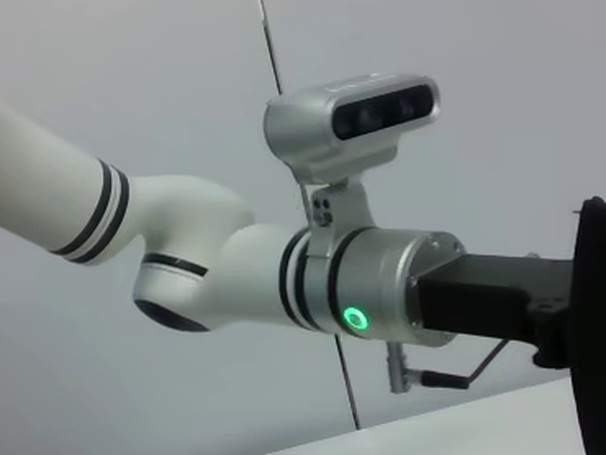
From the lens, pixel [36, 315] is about 32.0 inches away.
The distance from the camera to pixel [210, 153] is 32.3 inches.
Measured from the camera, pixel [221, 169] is 32.3 inches away.
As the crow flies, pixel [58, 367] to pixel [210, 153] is 8.6 inches.
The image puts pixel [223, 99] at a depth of 32.2 inches.
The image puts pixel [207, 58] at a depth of 32.1 inches.
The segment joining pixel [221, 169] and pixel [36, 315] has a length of 7.6 inches.
